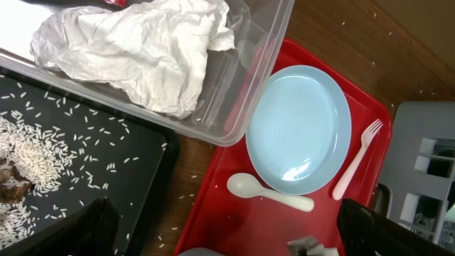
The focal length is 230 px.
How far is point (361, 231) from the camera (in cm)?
7.9
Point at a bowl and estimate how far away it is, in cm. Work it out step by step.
Position in the image: (299, 128)
Edge pixels: (276, 189), (326, 73)
Span in pixels = √((326 − 276)² + (189 − 73)²) = 126 px
Physical span ≈ 18.6 cm
Depth = focal length × physical span / span in pixels = 230 × 18.6 / 126 = 34.0 cm
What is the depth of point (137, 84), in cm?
23.8
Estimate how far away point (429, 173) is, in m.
0.362
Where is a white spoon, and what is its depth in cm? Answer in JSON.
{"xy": [245, 188], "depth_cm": 31.1}
